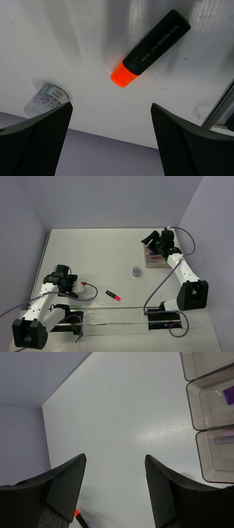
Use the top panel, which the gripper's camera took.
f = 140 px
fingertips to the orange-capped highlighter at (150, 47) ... 3 inches
